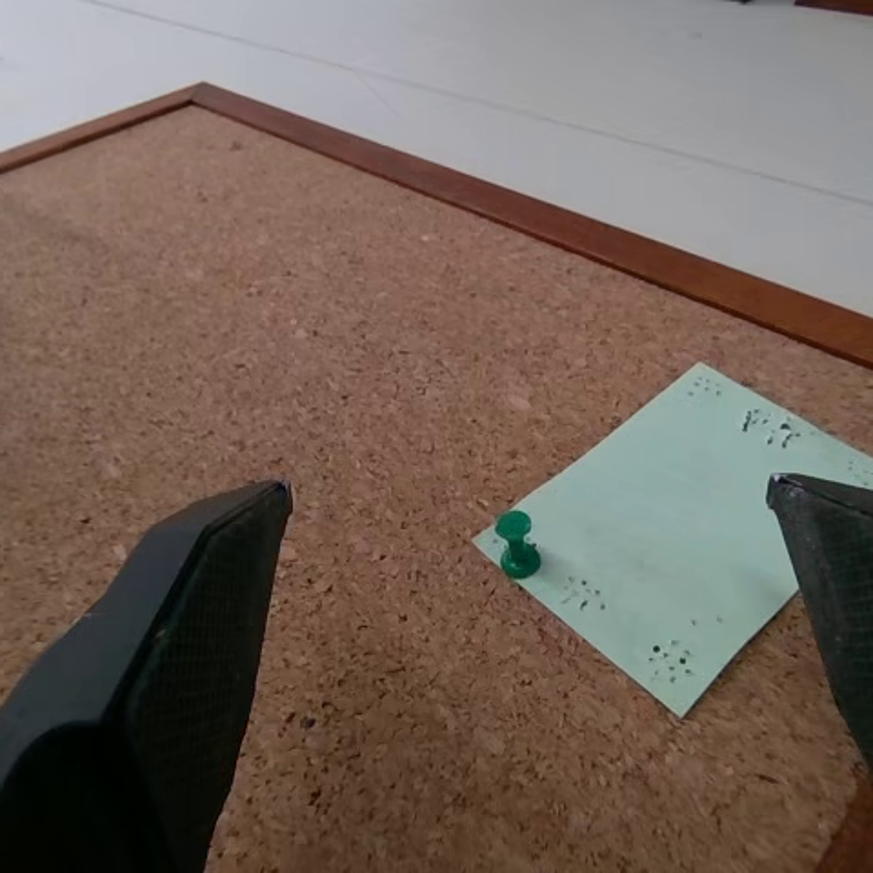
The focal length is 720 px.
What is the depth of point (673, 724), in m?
0.113
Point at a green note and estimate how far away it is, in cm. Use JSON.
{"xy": [664, 568], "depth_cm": 13.3}
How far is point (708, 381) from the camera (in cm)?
16.9
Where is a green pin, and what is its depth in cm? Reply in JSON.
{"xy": [519, 559], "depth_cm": 13.5}
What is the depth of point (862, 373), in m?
0.168
